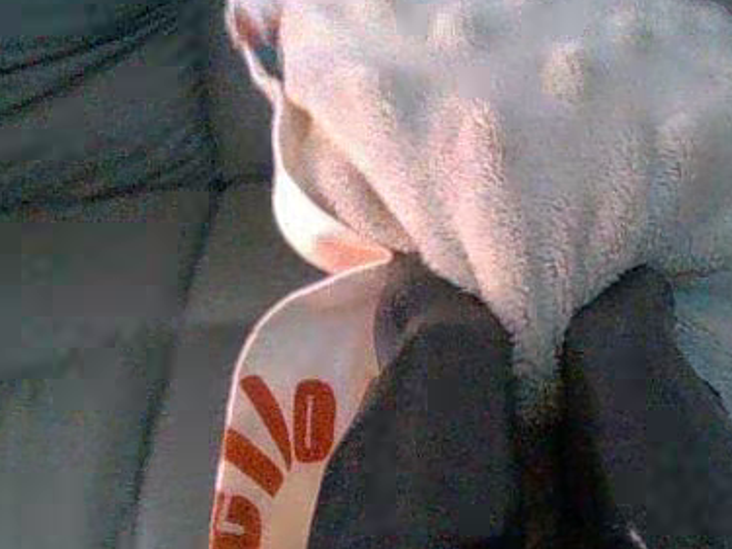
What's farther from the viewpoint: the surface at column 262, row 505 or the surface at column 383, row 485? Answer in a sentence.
Between the surface at column 262, row 505 and the surface at column 383, row 485, the one lying at greater depth is the surface at column 262, row 505.

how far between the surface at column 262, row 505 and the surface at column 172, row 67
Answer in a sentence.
The surface at column 262, row 505 and the surface at column 172, row 67 sit about 86.6 centimetres from each other.

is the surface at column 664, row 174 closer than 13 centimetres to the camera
yes

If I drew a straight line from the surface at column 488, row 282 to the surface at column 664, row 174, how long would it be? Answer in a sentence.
The segment joining the surface at column 488, row 282 and the surface at column 664, row 174 has a length of 3.0 centimetres.

